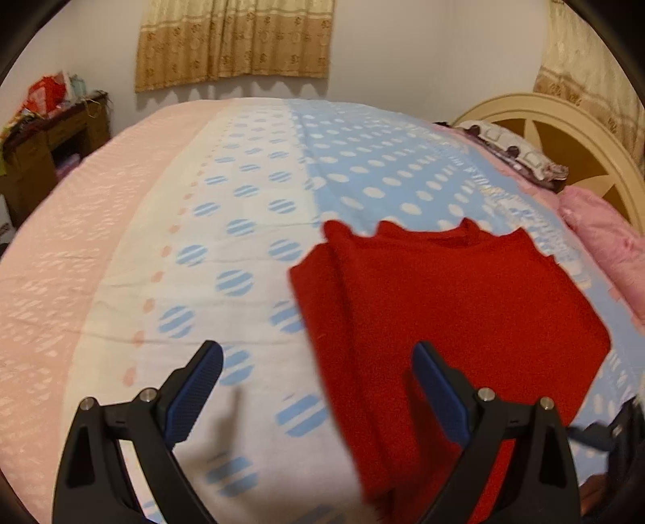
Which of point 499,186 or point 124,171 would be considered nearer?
point 124,171

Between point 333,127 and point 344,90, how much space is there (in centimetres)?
157.0

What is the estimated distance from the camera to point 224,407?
0.13 m

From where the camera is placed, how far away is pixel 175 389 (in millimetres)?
70

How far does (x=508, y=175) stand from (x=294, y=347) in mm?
954

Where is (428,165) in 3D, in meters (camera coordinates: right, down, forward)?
(0.242, -0.233, 0.449)

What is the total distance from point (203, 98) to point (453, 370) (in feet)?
7.14

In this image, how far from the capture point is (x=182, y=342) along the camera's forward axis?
5.94 inches

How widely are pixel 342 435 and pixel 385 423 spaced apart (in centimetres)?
3.3

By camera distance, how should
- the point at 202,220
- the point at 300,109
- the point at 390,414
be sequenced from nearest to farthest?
the point at 390,414, the point at 202,220, the point at 300,109

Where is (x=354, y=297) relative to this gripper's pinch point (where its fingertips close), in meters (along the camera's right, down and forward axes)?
(0.023, -0.022, 0.008)

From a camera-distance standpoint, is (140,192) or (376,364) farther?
(140,192)

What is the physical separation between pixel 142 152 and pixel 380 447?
57.6 centimetres

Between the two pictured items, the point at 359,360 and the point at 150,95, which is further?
the point at 150,95

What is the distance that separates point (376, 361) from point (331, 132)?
1.803ft

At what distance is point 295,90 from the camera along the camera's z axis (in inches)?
61.11

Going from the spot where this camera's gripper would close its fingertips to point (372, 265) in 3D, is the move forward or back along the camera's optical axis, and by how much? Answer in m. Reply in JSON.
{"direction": "forward", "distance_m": 0.038}

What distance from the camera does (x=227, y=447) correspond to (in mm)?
109

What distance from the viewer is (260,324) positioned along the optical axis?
171 mm

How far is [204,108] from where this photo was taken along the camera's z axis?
2.171ft

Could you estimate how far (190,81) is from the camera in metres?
1.22

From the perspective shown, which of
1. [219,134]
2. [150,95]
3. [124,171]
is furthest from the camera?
[150,95]

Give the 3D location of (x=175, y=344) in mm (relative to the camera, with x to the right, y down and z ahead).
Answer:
(-98, 49, 148)

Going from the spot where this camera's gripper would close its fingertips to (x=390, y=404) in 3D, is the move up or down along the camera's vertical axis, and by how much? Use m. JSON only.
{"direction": "down", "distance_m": 0.033}

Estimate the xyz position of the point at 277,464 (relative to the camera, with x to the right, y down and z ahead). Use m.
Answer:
(-0.022, 0.107, 0.107)

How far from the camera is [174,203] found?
0.835ft

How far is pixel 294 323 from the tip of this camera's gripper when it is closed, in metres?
0.05
